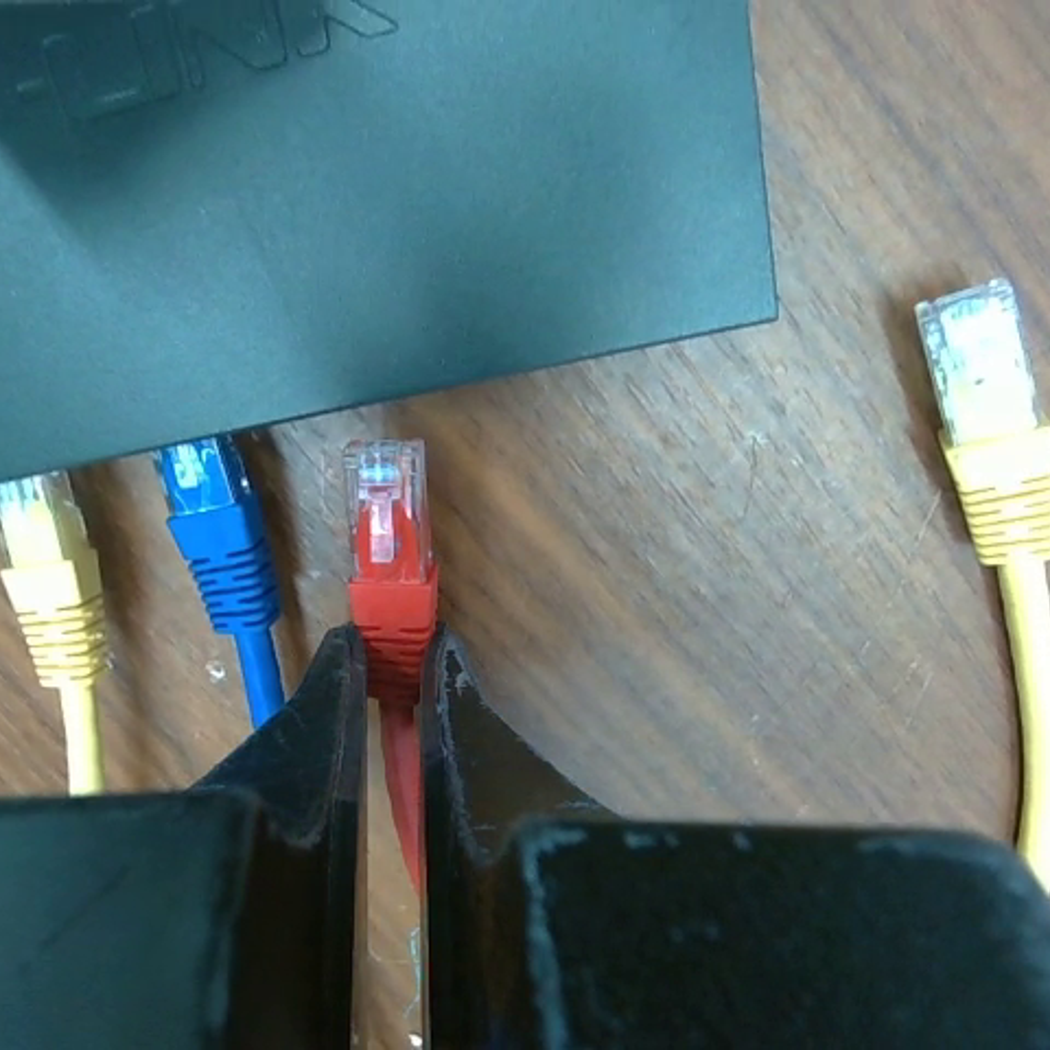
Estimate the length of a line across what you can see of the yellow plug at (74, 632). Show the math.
True size ≈ 1.3 cm
Endpoints: (26, 641), (103, 628)
Size in pixels = sqrt((103 - 26)^2 + (641 - 628)^2) = 78 px
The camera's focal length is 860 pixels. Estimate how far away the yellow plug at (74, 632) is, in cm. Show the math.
Depth = focal length * true size / size in pixels = 860 * 1.3 / 78 = 14.3 cm
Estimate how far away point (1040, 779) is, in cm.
14.8
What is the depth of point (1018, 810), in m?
0.154
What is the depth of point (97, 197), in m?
0.114
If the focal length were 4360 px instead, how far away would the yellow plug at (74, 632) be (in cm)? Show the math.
Depth = focal length * true size / size in pixels = 4360 * 1.3 / 78 = 72.7 cm
